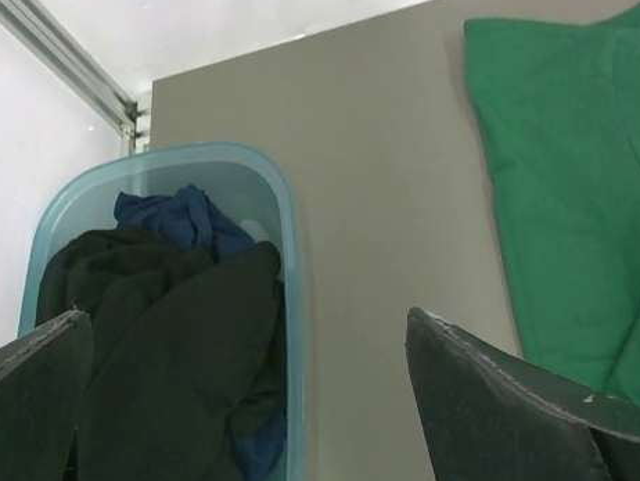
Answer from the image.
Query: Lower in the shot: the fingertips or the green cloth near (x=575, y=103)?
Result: The fingertips
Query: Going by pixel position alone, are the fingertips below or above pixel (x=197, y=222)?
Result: Below
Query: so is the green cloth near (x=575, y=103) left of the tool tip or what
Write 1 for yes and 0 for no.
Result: 0
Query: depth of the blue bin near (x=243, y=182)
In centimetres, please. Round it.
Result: Approx. 47 cm
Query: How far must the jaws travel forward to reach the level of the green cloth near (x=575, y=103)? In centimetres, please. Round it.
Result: Approx. 29 cm
